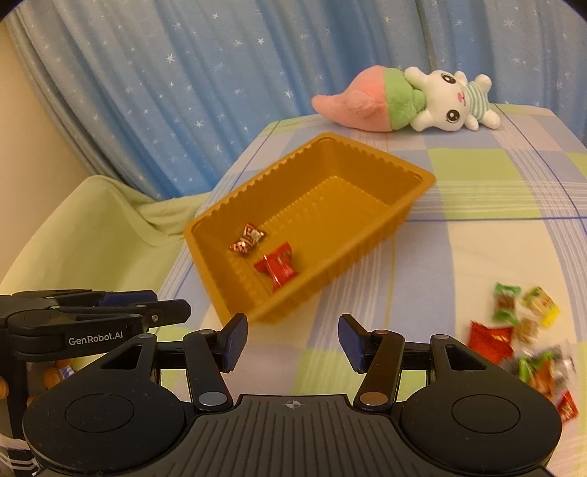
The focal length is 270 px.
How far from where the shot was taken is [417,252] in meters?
0.292

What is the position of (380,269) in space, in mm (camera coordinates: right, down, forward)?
(98, 17, 297)

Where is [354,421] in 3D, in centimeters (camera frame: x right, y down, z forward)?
(1.3, 3.6, 5.0)

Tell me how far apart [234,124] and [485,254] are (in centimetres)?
82.2

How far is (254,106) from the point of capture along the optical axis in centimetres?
75.0

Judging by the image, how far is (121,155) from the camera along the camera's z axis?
1.001 metres

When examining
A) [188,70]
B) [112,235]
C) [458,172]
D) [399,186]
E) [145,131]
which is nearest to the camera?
[399,186]

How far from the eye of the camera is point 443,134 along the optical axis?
16.63 inches

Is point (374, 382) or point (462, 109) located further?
point (462, 109)

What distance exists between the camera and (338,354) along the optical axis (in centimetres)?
25.0

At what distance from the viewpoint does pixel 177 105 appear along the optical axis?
30.01 inches

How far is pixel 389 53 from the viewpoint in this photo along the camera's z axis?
1.602ft

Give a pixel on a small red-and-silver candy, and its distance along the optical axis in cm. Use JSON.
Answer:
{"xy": [248, 239], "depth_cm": 37.9}

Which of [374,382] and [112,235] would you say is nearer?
[374,382]

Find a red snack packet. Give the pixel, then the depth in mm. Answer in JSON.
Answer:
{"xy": [277, 266], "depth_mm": 310}

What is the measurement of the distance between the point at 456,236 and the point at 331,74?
0.580 metres

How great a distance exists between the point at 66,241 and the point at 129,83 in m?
0.677

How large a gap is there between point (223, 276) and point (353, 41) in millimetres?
695

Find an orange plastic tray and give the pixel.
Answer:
(411,206)

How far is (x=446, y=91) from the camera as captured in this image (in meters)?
0.366

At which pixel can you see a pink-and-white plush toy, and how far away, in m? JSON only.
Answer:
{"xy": [404, 99], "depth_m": 0.397}
